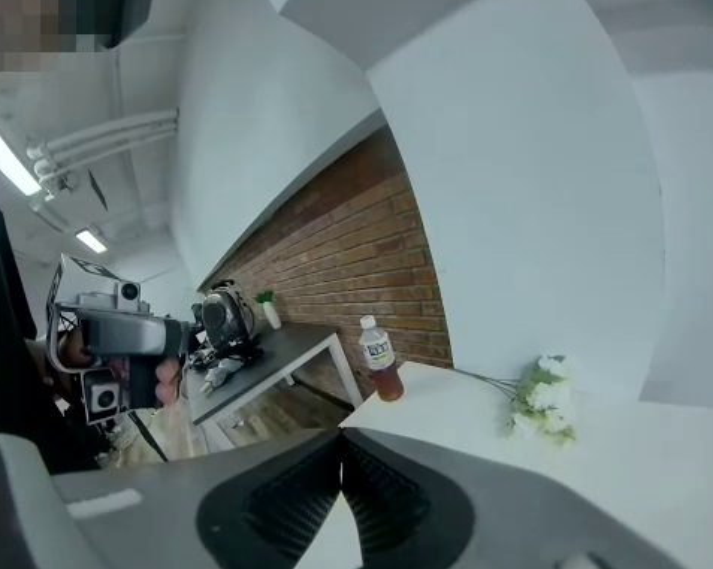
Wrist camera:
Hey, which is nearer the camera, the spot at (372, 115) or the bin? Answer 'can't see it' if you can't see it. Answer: can't see it
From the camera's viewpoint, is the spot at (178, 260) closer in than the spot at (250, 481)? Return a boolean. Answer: False
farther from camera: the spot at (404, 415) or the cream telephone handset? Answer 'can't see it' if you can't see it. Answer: can't see it
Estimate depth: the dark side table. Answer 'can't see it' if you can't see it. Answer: Its depth is about 112.7 cm.
